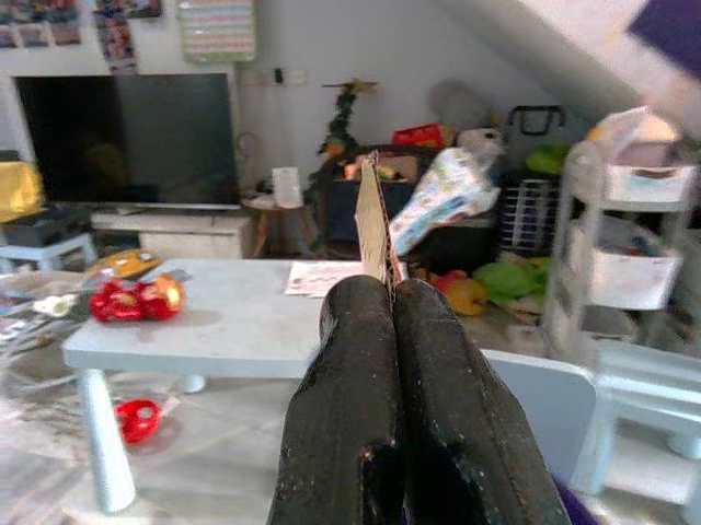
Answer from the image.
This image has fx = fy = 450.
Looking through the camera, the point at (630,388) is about 1.01m away.
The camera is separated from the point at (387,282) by 0.10m.
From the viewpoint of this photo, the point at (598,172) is 1.24m away.
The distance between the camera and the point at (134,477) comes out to 1.16m.
